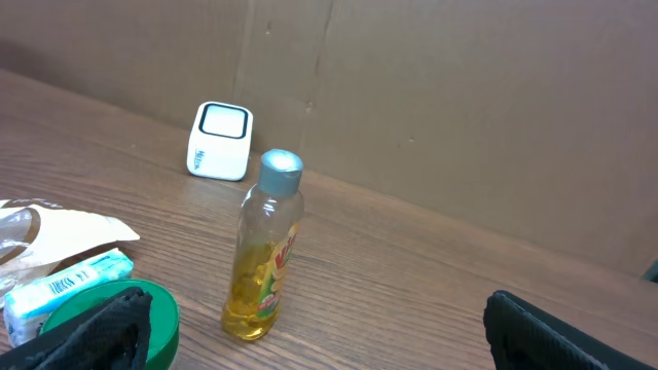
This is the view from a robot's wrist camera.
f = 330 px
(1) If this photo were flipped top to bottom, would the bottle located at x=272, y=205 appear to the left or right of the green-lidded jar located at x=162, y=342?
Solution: right
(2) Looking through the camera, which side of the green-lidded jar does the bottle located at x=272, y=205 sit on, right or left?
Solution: right
